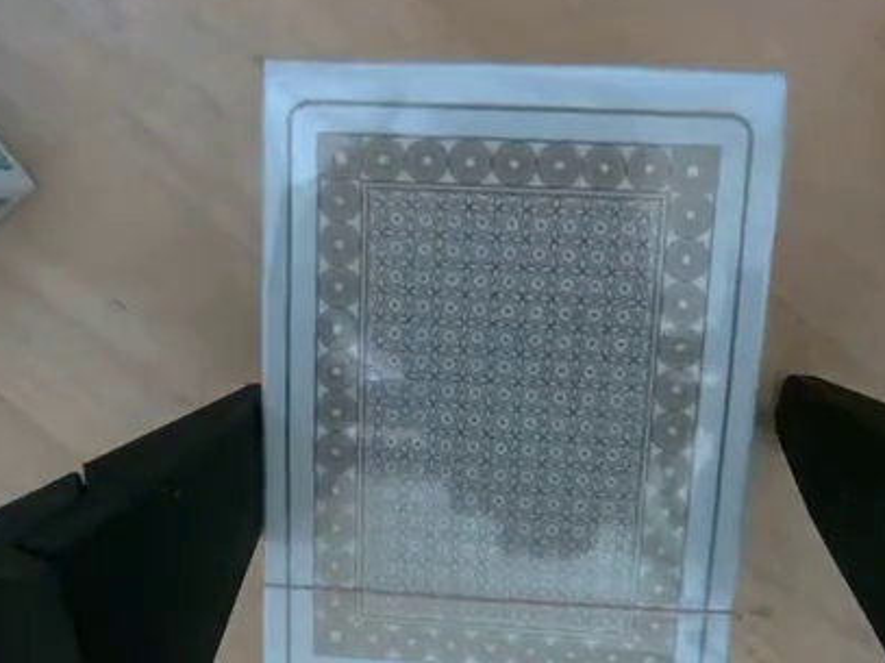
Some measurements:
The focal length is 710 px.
how much distance between gripper fingers and the grey-backed picture card at (522, 216) -> about 3.3 cm
